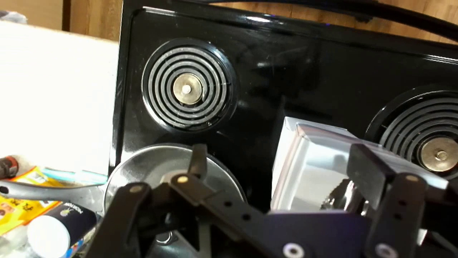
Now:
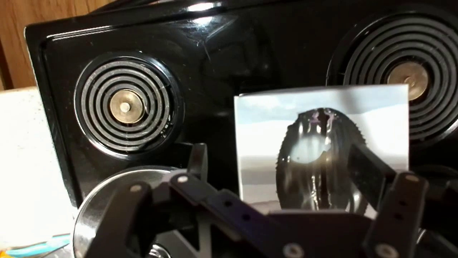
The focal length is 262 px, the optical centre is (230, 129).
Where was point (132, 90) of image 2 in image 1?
[197, 77]
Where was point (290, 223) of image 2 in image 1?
on the gripper
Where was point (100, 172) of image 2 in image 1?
[144, 135]
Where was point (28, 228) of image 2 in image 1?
[65, 157]
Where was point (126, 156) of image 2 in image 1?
[172, 129]
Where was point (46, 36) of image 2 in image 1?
[142, 6]
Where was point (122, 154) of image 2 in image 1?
[168, 126]
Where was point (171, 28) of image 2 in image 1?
[249, 36]
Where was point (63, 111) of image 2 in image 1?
[132, 73]
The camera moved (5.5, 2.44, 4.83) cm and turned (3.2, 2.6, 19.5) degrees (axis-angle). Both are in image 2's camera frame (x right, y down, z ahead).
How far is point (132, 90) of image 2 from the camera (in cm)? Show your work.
Same point in image 1: (197, 77)
Lens distortion: small
Corrected for the turn = (197, 77) rotated by (-3.2, -2.6, -19.5) degrees = (172, 107)
Parallax in x = 172 - 132 = 40 px
Pixels from centre = 172 - 230 = -58 px
Depth = (focal length * move right - pixels from centre * move ahead) / parallax = (262 * 5.5 - (-58) * 4.83) / 40 = (1441 - (-280.14)) / 40 = 1721.14 / 40 = 43.0 cm
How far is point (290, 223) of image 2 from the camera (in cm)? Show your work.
Same point in image 1: it moves with the camera, so can't triangulate
Depth ≈ 9.0 cm
